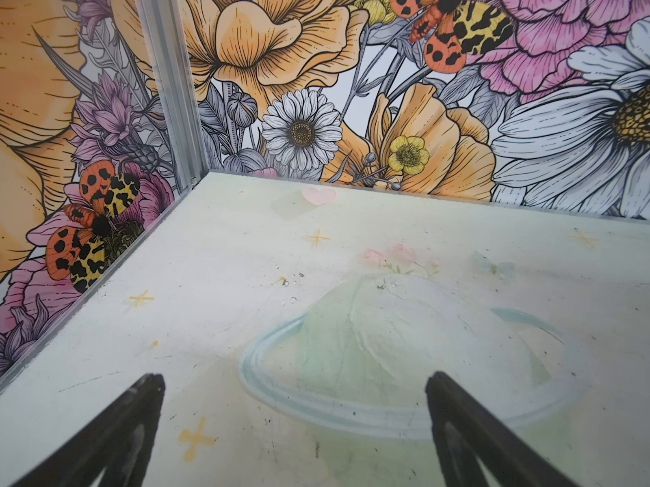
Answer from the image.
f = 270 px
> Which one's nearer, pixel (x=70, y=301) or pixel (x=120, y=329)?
pixel (x=120, y=329)
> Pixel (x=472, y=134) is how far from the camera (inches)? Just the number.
16.0
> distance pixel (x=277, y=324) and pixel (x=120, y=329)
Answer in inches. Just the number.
5.3
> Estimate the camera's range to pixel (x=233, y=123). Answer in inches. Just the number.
17.1
